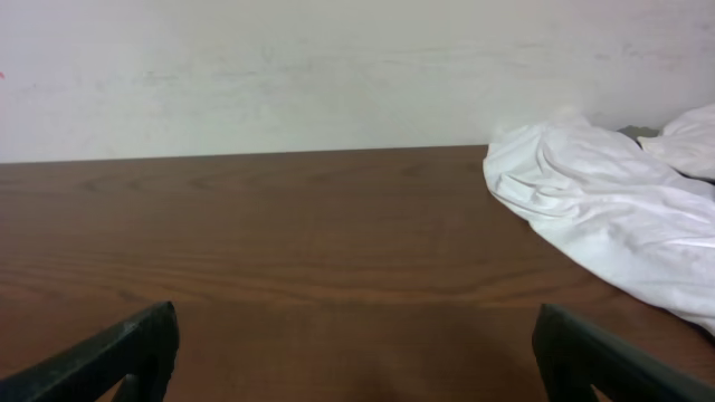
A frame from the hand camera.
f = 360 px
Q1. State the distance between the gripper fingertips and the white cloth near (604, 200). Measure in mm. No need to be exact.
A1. 389

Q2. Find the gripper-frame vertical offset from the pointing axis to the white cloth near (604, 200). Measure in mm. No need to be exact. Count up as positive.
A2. -87

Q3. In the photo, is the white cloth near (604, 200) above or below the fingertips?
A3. above

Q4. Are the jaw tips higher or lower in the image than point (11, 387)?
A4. higher

